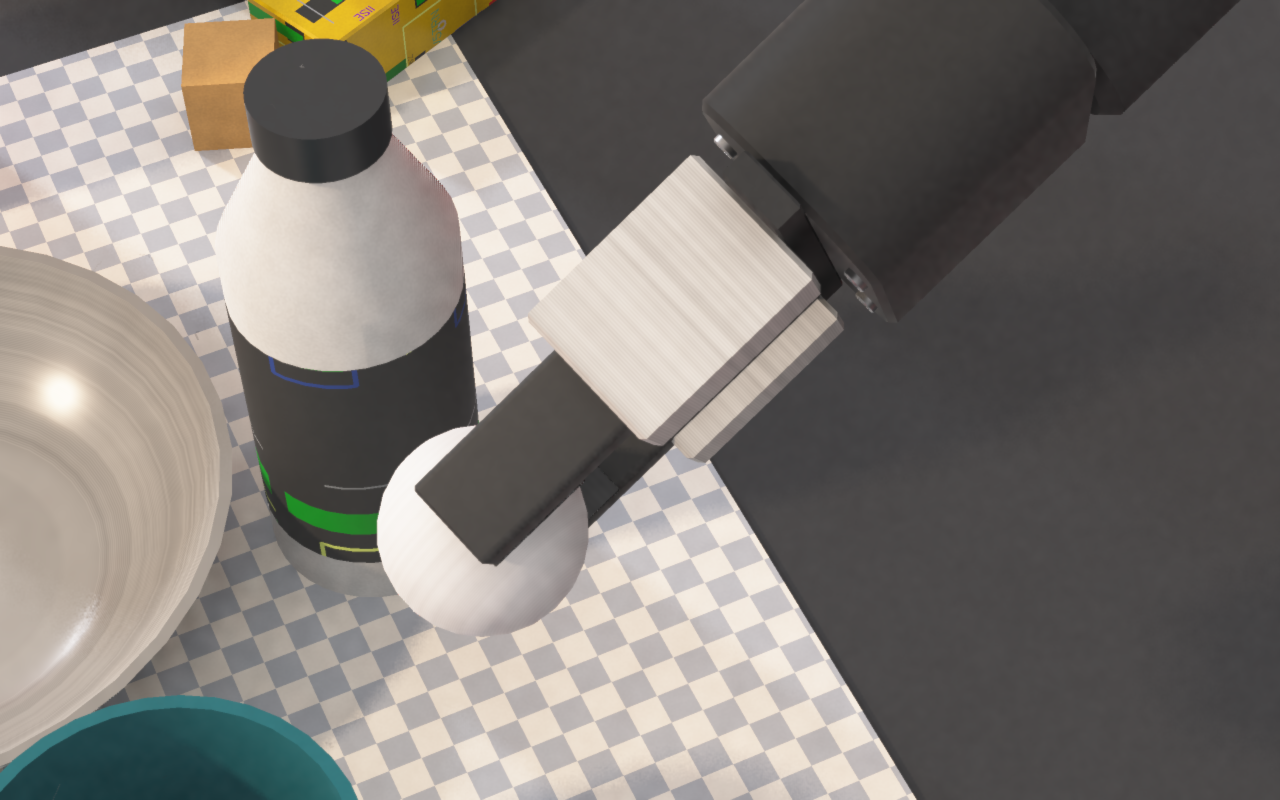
The camera is separated from the block near (x=222, y=78) by seventy centimetres.
The image puts the bottle near (x=340, y=305) at a depth of fifty-four centimetres.
The spot at (x=690, y=233) has a depth from the camera of forty-three centimetres.
Seen from the camera, of the spot at (x=319, y=206) and the spot at (x=460, y=173) the further one is the spot at (x=460, y=173).
The depth at the spot at (x=837, y=266) is forty-eight centimetres.
The front-to-back separation from the spot at (x=832, y=663) back to the spot at (x=1169, y=151) is eleven centimetres.
